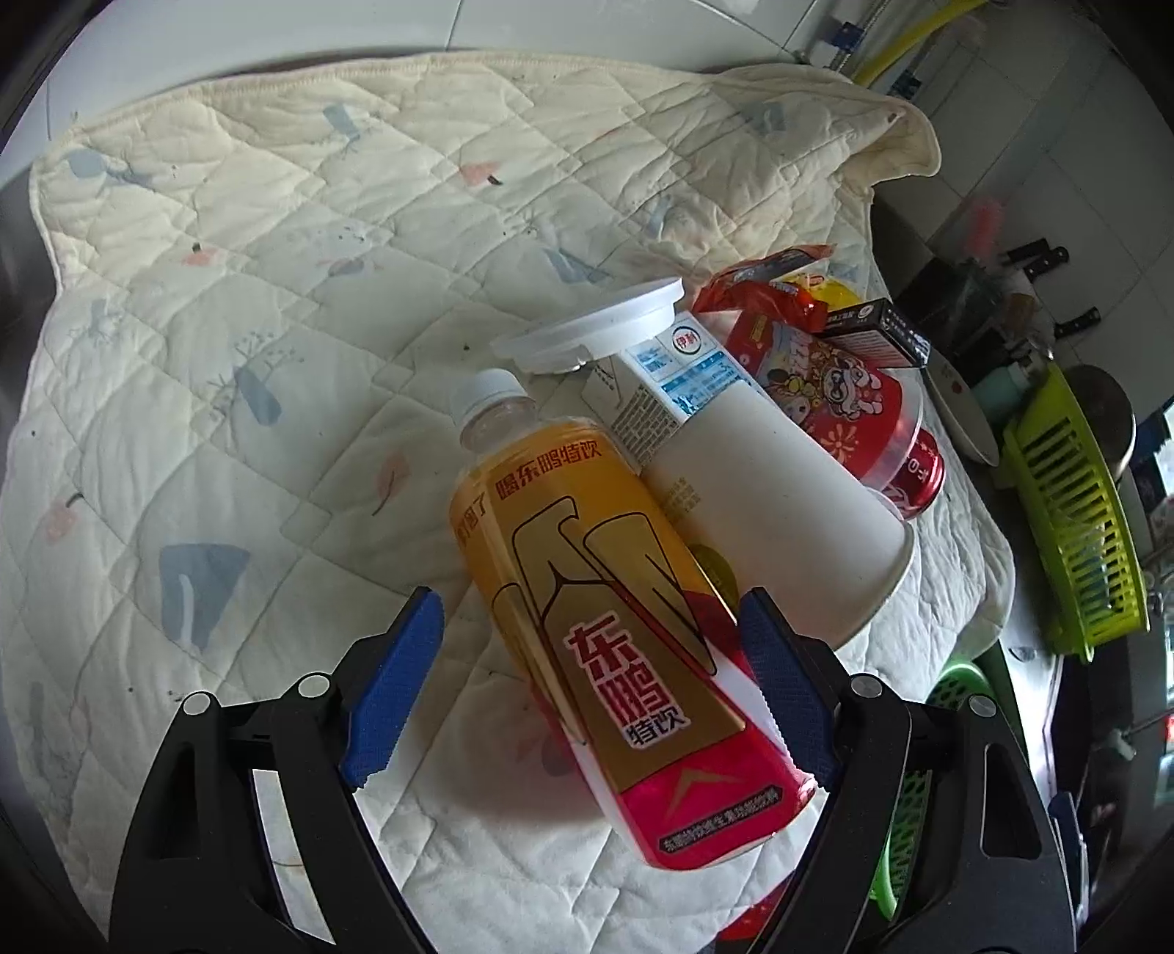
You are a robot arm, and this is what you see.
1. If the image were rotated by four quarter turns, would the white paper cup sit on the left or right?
right
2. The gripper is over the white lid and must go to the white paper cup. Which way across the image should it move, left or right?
right
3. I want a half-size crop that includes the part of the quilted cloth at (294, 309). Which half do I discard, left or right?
right
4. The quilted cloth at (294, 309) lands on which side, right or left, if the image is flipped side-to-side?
right
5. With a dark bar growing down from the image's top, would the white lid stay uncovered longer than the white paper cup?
no
